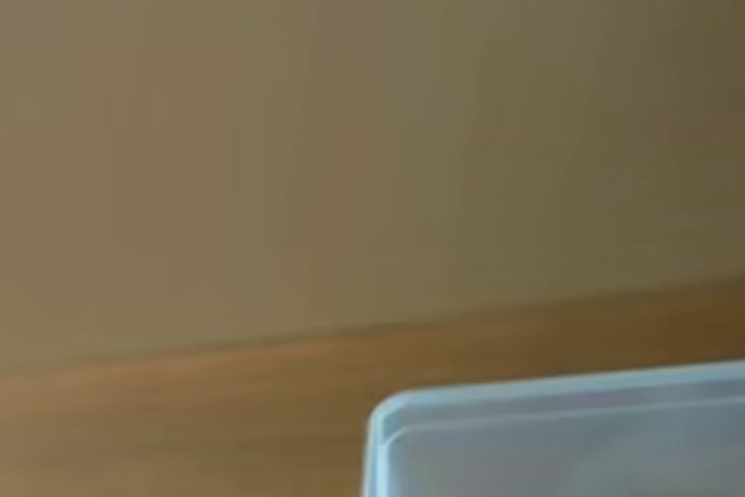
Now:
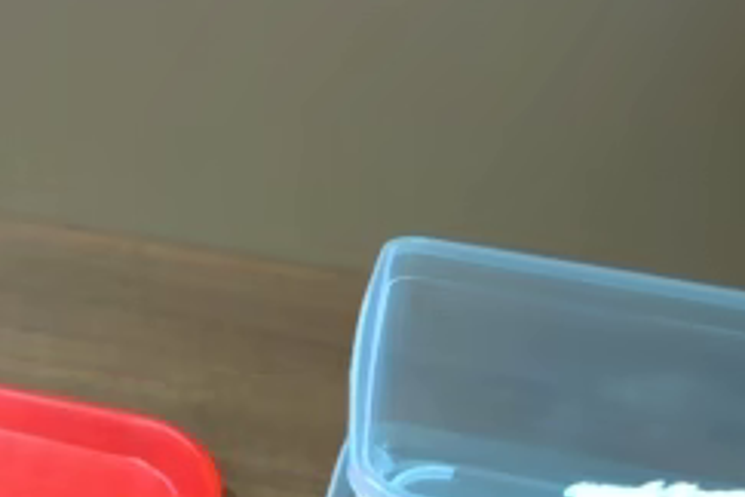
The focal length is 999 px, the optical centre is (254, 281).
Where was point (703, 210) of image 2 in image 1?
[681, 191]
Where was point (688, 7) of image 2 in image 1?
[612, 19]
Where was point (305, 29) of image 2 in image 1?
[245, 139]
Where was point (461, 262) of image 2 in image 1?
[446, 408]
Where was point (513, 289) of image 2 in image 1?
[502, 417]
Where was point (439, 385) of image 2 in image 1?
out of view
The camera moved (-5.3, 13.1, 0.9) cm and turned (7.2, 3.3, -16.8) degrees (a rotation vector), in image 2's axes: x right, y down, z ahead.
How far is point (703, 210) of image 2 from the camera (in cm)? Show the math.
Match in image 1: (681, 191)
Lens distortion: small
Without the rotation = (681, 191) rotated by (-7.2, -3.3, 16.8) degrees = (606, 432)
Disparity in y = 432 − 210 = 222 px
Pixels from centre = 432 − 281 = 151 px
Depth = (focal length × move down − pixels from centre × move ahead) ÷ disparity = (999 × 13.1 − 151 × 0.9) ÷ 222 = (13086.9 − 135.9) ÷ 222 = 12951 ÷ 222 = 58.3 cm
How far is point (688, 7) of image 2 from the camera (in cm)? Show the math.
Match in image 1: (612, 19)
Lens distortion: small
Without the rotation = (612, 19) rotated by (-7.2, -3.3, 16.8) degrees = (583, 253)
Disparity in y = 253 − 7 = 246 px
Pixels from centre = 253 − 281 = -28 px
Depth = (focal length × move down − pixels from centre × move ahead) ÷ disparity = (999 × 13.1 − (-28) × 0.9) ÷ 246 = (13086.9 − (-25.2)) ÷ 246 = 13112.1 ÷ 246 = 53.3 cm
